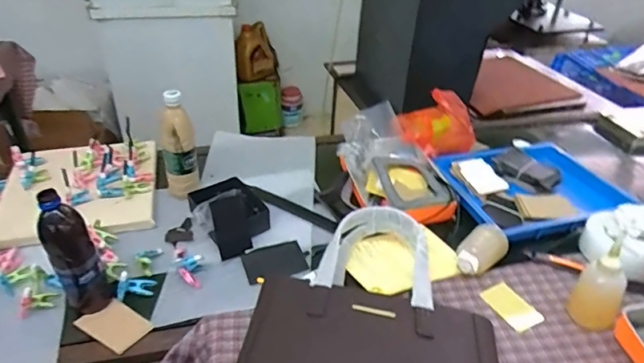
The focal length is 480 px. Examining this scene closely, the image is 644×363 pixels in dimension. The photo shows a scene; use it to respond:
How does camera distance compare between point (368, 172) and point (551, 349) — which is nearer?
point (551, 349)

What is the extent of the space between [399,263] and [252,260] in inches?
10.78

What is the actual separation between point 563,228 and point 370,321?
19.17 inches

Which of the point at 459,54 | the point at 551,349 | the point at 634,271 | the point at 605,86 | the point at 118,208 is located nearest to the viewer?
the point at 551,349

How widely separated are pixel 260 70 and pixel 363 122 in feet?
4.94

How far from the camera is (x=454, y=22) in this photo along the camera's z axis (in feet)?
4.34

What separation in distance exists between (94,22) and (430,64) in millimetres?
1499

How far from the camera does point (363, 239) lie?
2.942 ft

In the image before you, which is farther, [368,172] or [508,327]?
[368,172]

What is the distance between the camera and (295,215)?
0.96 m

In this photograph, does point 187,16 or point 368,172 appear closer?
point 368,172

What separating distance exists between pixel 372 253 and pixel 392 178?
0.21 m

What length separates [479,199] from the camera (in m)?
1.02

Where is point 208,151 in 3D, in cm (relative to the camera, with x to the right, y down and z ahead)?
(-27.2, -7.1, 113.9)

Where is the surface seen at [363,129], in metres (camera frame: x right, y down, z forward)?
(0.098, -0.124, 1.138)

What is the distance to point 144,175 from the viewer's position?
39.37 inches

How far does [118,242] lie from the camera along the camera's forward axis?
894 millimetres

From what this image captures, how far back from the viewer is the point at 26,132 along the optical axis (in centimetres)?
200.0

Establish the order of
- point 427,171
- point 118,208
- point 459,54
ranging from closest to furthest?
point 118,208 < point 427,171 < point 459,54

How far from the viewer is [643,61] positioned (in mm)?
2108

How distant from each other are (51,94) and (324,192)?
5.760 ft

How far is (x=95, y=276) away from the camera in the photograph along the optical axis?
2.477 feet

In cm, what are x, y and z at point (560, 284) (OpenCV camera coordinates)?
(40.2, 17.4, 80.9)
